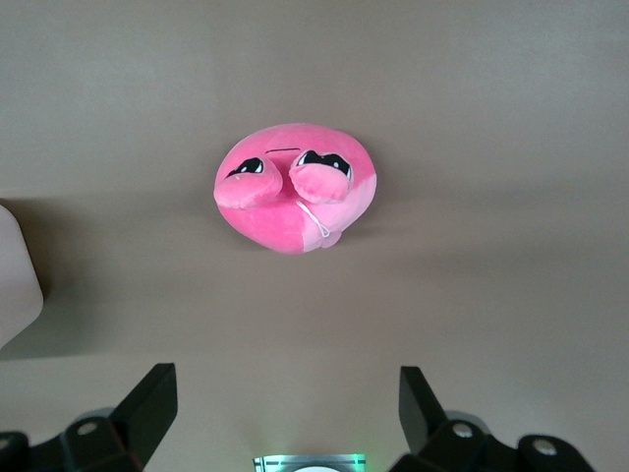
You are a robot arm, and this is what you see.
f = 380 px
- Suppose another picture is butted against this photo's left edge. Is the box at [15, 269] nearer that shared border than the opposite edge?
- yes
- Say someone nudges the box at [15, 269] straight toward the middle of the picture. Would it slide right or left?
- right
